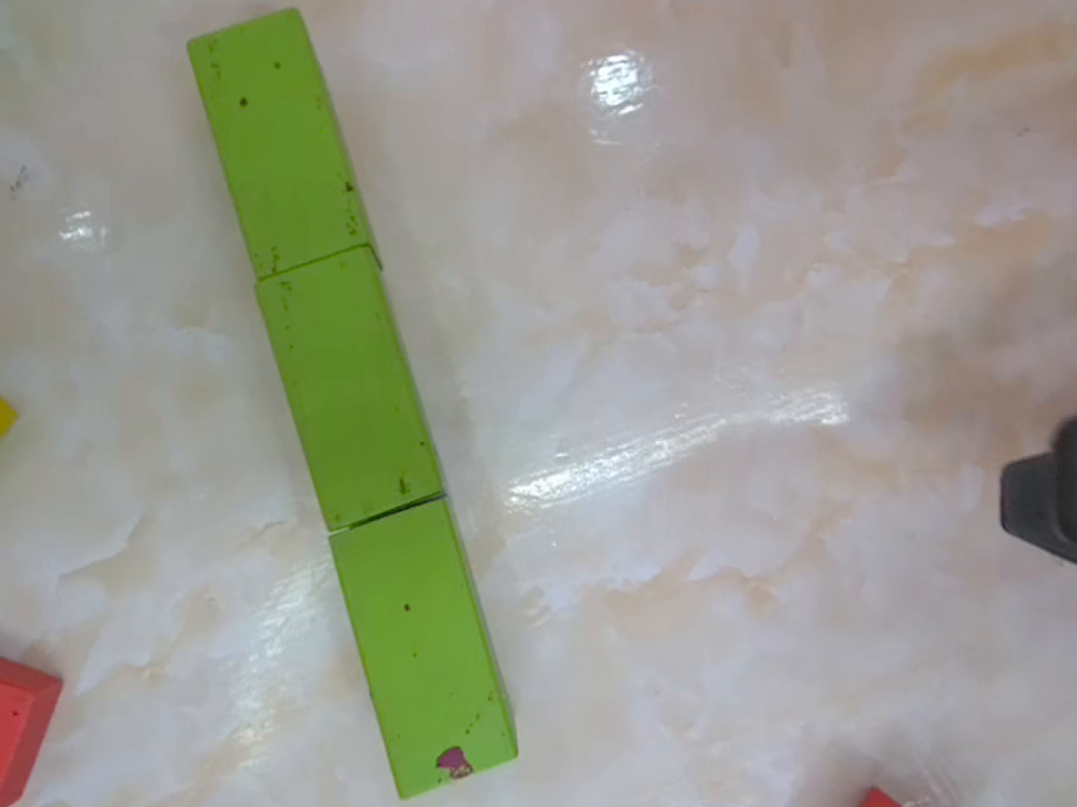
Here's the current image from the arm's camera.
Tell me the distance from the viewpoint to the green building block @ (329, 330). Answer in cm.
~20.4 cm
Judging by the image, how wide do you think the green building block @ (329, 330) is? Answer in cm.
~3.0 cm
